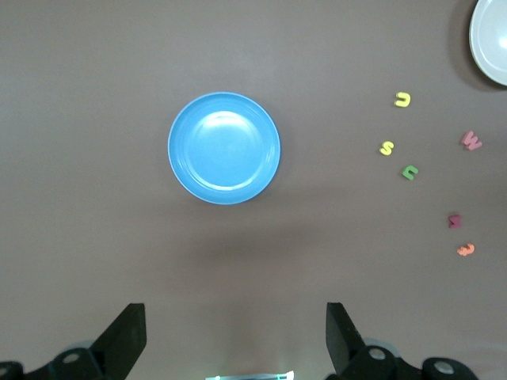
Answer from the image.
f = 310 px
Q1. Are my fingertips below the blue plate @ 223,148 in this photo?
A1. yes

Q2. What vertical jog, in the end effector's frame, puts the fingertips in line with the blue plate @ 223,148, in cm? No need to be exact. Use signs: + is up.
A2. 11

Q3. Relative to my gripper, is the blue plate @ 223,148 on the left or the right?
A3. left

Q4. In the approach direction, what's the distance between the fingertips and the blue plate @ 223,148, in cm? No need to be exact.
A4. 41

